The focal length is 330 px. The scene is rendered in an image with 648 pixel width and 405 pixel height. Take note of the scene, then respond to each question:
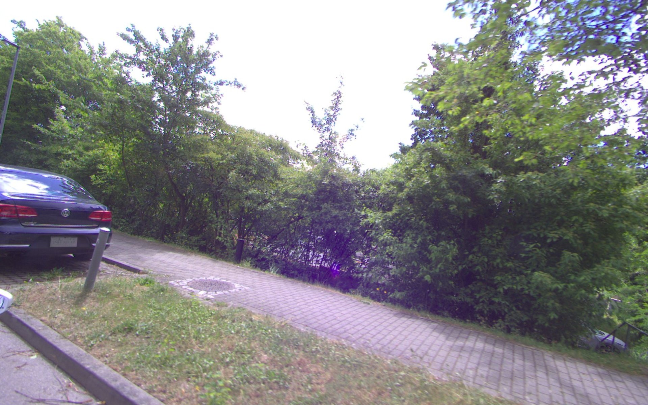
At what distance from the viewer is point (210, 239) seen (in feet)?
34.8

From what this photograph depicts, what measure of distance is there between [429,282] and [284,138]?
275 inches

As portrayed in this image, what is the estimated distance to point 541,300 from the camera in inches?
206

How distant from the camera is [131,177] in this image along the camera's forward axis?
40.3 ft

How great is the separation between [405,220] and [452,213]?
44.1 inches

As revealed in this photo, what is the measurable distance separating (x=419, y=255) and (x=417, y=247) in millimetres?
176

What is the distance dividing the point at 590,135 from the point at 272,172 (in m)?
9.70

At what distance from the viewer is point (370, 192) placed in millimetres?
9088

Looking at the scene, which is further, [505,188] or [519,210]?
[519,210]

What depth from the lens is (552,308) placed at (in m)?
4.99

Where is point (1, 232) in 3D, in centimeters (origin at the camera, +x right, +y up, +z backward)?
(-421, -26, -433)

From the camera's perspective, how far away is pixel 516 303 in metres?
6.19

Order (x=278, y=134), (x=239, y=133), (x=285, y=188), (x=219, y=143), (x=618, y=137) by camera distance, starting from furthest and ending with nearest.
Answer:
(x=278, y=134), (x=219, y=143), (x=239, y=133), (x=285, y=188), (x=618, y=137)

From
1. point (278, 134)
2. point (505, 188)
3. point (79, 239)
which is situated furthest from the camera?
point (278, 134)

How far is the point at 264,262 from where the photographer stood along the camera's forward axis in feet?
32.6

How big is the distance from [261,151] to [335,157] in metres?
2.14

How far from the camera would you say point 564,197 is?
18.0 ft

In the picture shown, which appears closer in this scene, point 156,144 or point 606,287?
point 606,287

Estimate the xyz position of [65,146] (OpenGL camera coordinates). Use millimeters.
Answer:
(-10924, 2628, -14012)

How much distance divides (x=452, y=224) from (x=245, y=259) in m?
5.84

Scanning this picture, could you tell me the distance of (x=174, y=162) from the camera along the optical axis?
9484 millimetres

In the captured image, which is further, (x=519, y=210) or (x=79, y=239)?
(x=519, y=210)

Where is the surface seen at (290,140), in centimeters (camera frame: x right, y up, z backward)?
(-115, 224, -1095)
